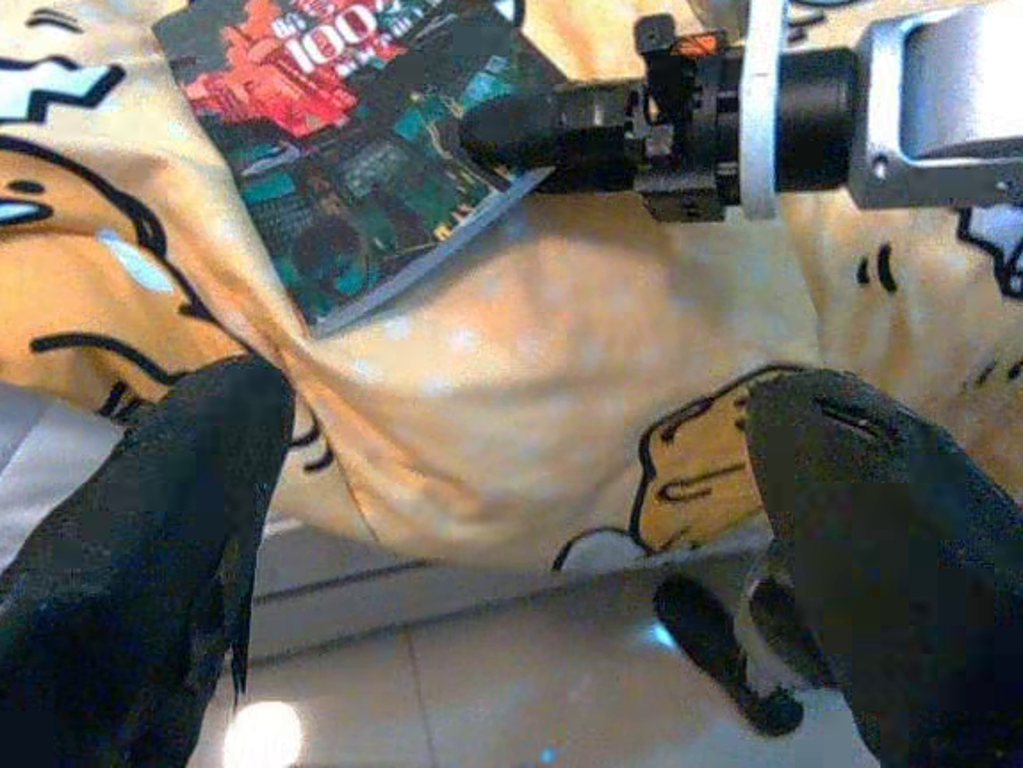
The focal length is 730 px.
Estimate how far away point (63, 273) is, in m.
0.265
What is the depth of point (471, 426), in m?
0.311
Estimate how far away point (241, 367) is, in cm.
9.2
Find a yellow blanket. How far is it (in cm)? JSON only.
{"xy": [546, 398], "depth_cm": 31.5}
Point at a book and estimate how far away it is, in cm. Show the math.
Position in the image: (332, 72)
Edges: (235, 182), (519, 33)
Span in pixels = √((519 − 235)² + (182 − 33)²) = 321 px
Real span ≈ 14.6 cm
Depth = focal length × real span ÷ span in pixels = 730 × 14.6 ÷ 321 = 33.2 cm
